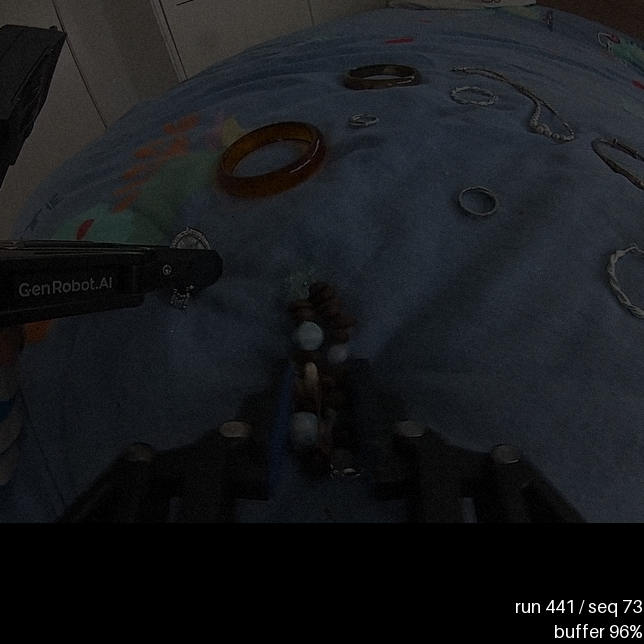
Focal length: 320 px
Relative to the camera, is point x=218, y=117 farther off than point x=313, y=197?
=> yes
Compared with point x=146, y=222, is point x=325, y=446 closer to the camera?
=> yes
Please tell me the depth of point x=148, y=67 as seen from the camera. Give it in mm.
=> 988 mm
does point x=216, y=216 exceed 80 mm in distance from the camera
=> yes
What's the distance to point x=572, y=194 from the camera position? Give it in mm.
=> 129 mm
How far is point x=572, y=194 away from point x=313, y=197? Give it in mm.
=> 143 mm
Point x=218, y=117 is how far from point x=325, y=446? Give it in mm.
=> 295 mm
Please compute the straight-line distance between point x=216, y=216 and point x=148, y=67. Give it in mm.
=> 1295 mm
